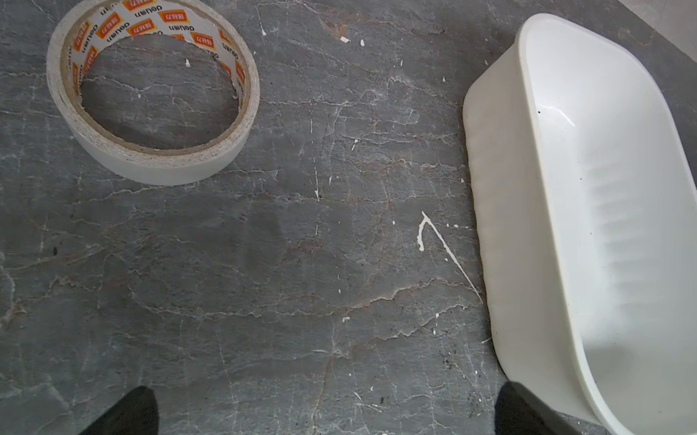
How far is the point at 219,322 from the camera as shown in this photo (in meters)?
0.165

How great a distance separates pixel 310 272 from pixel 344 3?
0.614ft

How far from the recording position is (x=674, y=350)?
258 mm

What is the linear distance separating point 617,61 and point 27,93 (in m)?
0.387

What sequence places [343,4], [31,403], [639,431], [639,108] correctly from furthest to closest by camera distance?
[639,108] → [343,4] → [639,431] → [31,403]

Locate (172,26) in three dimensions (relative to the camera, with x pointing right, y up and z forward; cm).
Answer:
(-9.7, 9.8, 18.4)

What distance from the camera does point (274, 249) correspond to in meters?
0.186

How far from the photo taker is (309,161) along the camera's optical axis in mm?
209

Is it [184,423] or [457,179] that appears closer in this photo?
[184,423]

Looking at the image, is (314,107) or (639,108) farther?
(639,108)

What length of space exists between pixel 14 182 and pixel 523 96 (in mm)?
263

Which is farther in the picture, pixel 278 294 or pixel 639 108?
pixel 639 108

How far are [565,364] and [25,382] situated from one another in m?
0.238

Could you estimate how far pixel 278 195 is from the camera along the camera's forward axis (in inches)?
7.66

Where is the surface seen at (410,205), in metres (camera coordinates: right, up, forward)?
(0.040, 0.008, 0.233)

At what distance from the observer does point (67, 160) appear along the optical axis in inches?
6.02

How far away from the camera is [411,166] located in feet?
0.794

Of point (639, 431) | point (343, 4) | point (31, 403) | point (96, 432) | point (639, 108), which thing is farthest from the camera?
point (639, 108)

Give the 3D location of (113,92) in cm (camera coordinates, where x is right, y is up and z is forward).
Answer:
(-12.0, 6.0, 16.9)

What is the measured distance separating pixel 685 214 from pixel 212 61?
337mm

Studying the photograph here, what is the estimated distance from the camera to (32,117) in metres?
0.151

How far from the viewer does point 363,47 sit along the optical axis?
0.251m

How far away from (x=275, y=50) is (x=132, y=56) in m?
0.082
